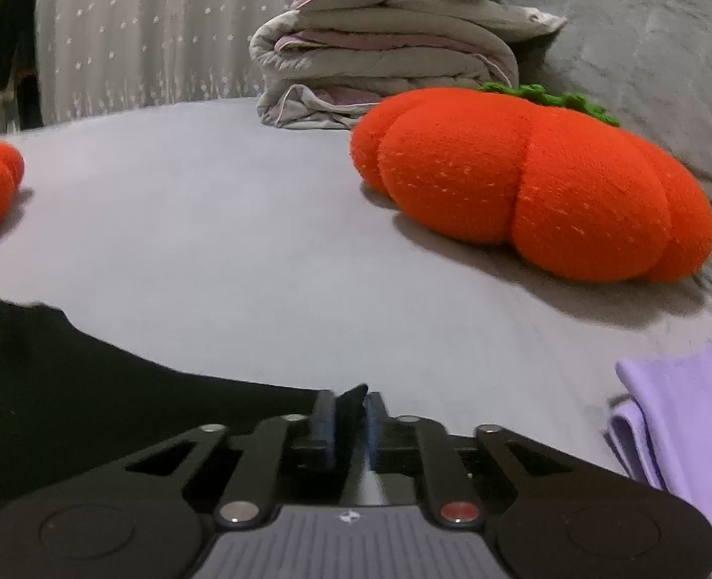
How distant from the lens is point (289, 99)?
2.125ft

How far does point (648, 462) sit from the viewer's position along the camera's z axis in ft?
0.413

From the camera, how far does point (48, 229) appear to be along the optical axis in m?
0.301

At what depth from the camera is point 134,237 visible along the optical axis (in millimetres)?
289

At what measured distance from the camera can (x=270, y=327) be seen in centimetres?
20.9

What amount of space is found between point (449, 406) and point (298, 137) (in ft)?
1.772

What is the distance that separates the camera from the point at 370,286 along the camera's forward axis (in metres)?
0.248

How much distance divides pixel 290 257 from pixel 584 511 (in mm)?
248

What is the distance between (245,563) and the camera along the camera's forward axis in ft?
0.136

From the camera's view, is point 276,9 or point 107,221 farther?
point 276,9

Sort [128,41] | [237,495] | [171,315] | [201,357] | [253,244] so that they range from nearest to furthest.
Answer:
[237,495], [201,357], [171,315], [253,244], [128,41]

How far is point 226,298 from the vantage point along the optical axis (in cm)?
22.8

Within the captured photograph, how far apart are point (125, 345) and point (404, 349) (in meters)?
0.161

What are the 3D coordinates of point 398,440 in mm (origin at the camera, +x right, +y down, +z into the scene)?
(12, 40, 94)

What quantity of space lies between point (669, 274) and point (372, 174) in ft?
0.955

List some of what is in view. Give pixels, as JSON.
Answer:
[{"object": "lilac cloth", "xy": [690, 417]}]

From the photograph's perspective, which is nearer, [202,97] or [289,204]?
[289,204]

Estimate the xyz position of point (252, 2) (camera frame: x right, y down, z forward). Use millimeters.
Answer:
(-562, -1624, 1592)
